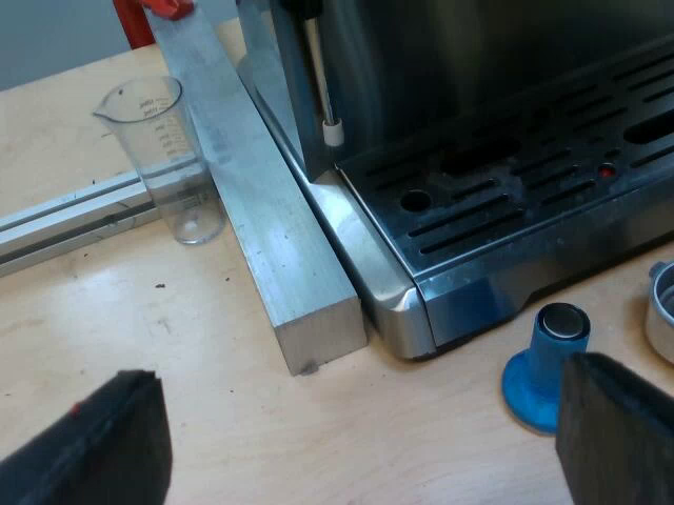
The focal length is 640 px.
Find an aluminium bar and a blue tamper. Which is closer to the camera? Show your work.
Aluminium bar: pixel (263, 221), depth ≈ 40.5 cm
Blue tamper: pixel (548, 363), depth ≈ 31.4 cm
Depths: 31.4 < 40.5
Answer: blue tamper
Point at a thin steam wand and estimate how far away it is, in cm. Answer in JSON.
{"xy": [329, 105], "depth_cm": 38.4}
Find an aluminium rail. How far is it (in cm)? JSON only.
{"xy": [63, 216], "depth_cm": 47.0}
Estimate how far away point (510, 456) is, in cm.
33.6
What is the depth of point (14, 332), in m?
0.440
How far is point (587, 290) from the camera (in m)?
0.397
